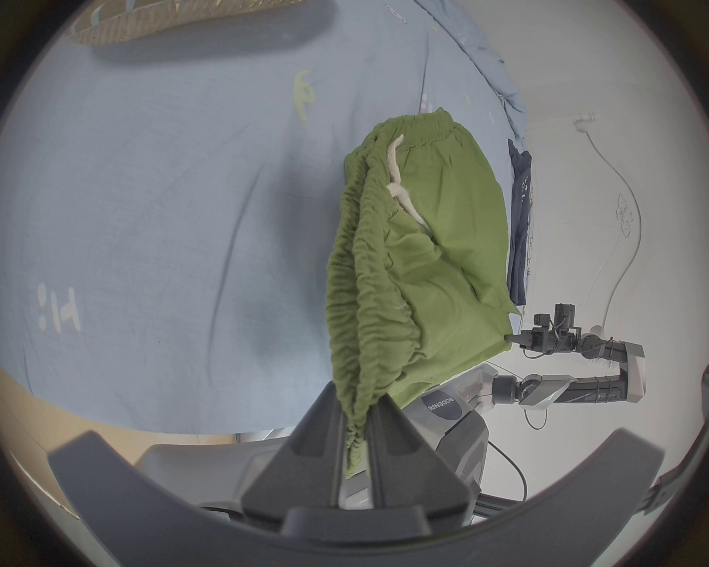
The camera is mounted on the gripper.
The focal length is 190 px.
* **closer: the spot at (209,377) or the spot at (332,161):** spot at (209,377)
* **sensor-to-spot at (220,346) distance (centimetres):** 10.5
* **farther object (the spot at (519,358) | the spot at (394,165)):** spot at (519,358)
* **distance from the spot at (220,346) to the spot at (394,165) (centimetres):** 17.3
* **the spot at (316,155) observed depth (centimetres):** 12.6
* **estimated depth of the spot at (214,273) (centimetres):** 9.9
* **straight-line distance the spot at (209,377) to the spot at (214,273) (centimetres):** 7.1
